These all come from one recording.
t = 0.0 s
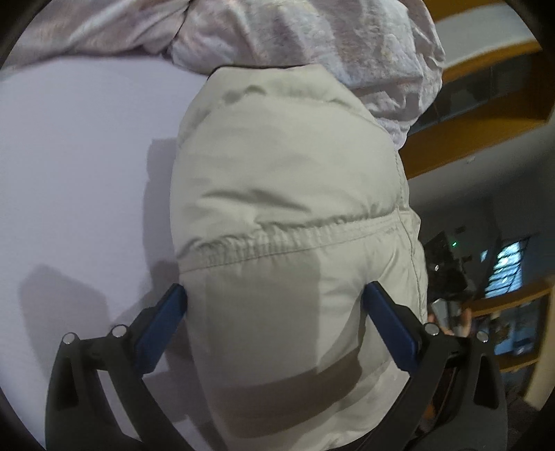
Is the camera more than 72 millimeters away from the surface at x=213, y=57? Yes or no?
yes
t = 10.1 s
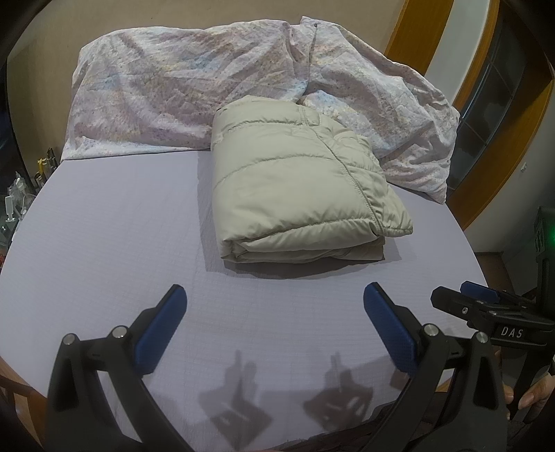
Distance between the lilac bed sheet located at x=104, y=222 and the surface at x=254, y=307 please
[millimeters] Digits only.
256
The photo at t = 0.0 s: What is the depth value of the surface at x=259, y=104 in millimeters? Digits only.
100
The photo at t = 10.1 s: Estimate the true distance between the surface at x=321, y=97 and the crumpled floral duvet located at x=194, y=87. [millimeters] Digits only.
271
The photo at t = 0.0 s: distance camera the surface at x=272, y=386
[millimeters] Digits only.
79
